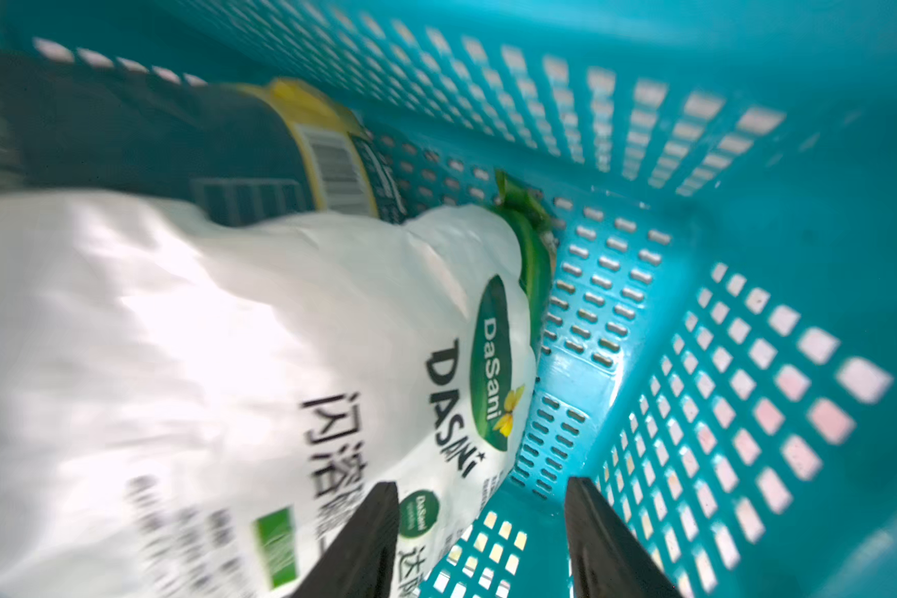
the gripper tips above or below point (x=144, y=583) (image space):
Above.
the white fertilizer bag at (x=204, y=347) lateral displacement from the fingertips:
Left by 61 mm.
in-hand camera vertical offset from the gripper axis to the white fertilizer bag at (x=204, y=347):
Up by 46 mm.
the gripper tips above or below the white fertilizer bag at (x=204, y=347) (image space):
Below.
